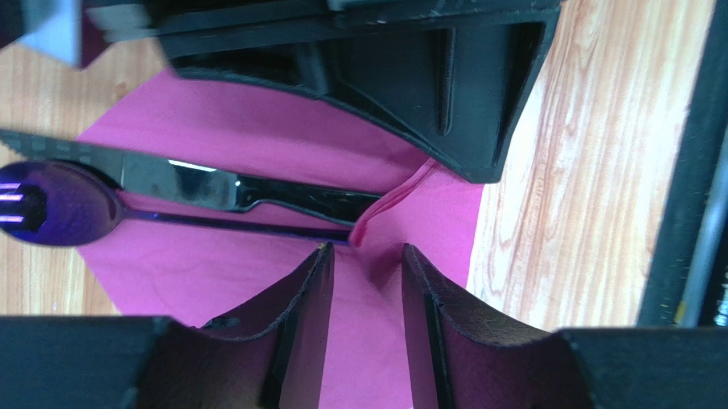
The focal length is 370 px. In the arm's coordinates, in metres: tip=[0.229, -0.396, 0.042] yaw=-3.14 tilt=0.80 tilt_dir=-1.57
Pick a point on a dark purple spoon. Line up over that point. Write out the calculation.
Dark purple spoon: pixel (52, 205)
Going straight down, the gripper lands at: (367, 244)
Offset right in the picture ~ -0.130 m
Offset up in the picture ~ 0.018 m
Picture right, in the arm's axes = (cos(yaw), sin(yaw)) = (cos(-3.14), sin(-3.14)) = (-1.000, -0.002)
Picture up, in the arm's axes = (-sin(yaw), cos(yaw)) = (0.002, -1.000)
Move = offset right * picture right + offset up * picture up = -0.130 * (-1.000, -0.002) + 0.018 * (0.002, -1.000) = (0.130, -0.018) m
Goal = tip + move = (0.229, -0.396) + (0.130, -0.018) = (0.359, -0.414) m
Length of the move = sqrt(0.130**2 + (-0.018)**2) = 0.131 m
Lined up to begin with (within 0.02 m)? 0.131 >= 0.02, so no
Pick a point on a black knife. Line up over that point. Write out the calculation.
Black knife: pixel (197, 183)
Going straight down, the gripper lands at: (367, 244)
Offset right in the picture ~ -0.078 m
Offset up in the picture ~ 0.028 m
Picture right, in the arm's axes = (cos(yaw), sin(yaw)) = (cos(-3.14), sin(-3.14)) = (-1.000, -0.002)
Picture up, in the arm's axes = (-sin(yaw), cos(yaw)) = (0.002, -1.000)
Move = offset right * picture right + offset up * picture up = -0.078 * (-1.000, -0.002) + 0.028 * (0.002, -1.000) = (0.078, -0.028) m
Goal = tip + move = (0.229, -0.396) + (0.078, -0.028) = (0.307, -0.424) m
Length of the move = sqrt(0.078**2 + (-0.028)**2) = 0.083 m
Lined up to begin with (within 0.02 m)? 0.083 >= 0.02, so no
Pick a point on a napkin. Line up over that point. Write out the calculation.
Napkin: pixel (257, 127)
Going straight down, the gripper lands at: (367, 244)
Offset right in the picture ~ -0.051 m
Offset up in the picture ~ 0.054 m
Picture right, in the arm's axes = (cos(yaw), sin(yaw)) = (cos(-3.14), sin(-3.14)) = (-1.000, -0.002)
Picture up, in the arm's axes = (-sin(yaw), cos(yaw)) = (0.002, -1.000)
Move = offset right * picture right + offset up * picture up = -0.051 * (-1.000, -0.002) + 0.054 * (0.002, -1.000) = (0.051, -0.054) m
Goal = tip + move = (0.229, -0.396) + (0.051, -0.054) = (0.280, -0.450) m
Length of the move = sqrt(0.051**2 + (-0.054)**2) = 0.074 m
Lined up to begin with (within 0.02 m)? 0.074 >= 0.02, so no
